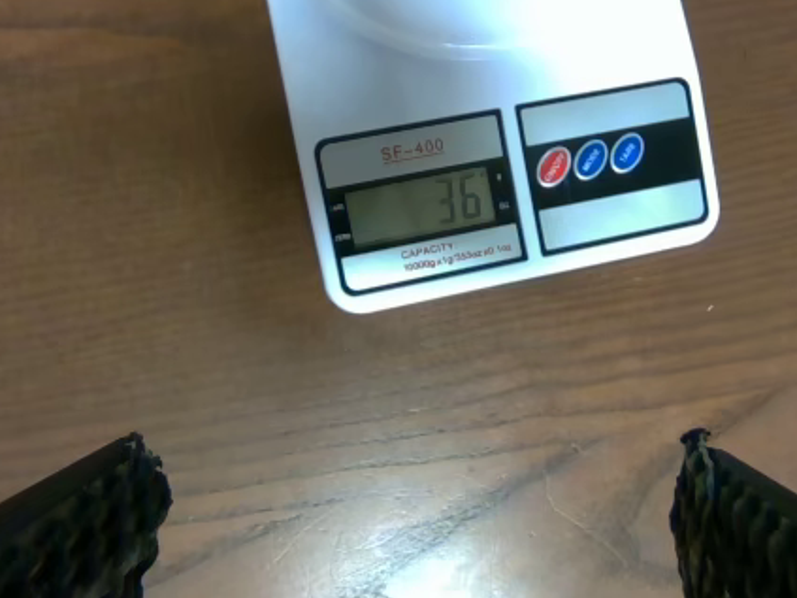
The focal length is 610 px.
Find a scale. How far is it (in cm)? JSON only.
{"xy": [492, 93], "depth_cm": 21.9}
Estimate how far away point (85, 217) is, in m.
0.221
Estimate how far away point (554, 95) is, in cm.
22.2
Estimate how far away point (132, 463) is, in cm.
9.1
